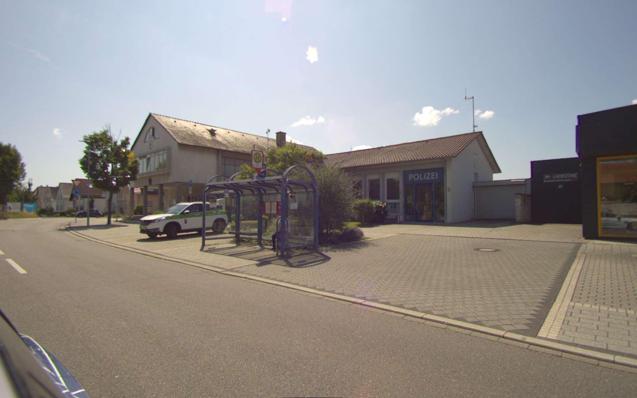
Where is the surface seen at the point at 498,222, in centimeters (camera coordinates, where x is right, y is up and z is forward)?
(1050, -135, 1950)

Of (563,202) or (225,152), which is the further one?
(225,152)

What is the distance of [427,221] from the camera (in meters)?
21.3

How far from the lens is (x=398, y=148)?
86.5ft

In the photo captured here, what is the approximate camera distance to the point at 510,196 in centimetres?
2246

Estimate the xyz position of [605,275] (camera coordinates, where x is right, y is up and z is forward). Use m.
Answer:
(5.66, -1.46, 6.61)

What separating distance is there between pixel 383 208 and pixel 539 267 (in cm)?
1414

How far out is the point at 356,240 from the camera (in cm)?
1278

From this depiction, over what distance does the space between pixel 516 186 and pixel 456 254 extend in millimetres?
16167

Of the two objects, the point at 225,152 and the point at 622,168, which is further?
the point at 225,152

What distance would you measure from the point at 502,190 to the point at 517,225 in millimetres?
6170

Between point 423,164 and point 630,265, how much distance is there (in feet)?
49.1

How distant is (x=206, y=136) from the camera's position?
36379mm

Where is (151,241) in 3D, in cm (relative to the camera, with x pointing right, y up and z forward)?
(-716, -177, 1409)

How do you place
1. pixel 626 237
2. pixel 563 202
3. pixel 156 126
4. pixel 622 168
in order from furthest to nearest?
pixel 156 126
pixel 563 202
pixel 622 168
pixel 626 237

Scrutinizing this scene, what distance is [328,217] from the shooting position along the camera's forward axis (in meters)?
13.6

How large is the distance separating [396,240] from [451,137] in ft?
50.4

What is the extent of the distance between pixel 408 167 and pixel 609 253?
14275mm

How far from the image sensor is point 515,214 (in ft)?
72.9

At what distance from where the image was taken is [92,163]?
26.7m

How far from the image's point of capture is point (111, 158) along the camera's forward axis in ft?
88.1

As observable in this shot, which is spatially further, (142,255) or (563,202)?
(563,202)

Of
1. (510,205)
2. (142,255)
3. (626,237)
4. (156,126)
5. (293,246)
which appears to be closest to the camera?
(293,246)
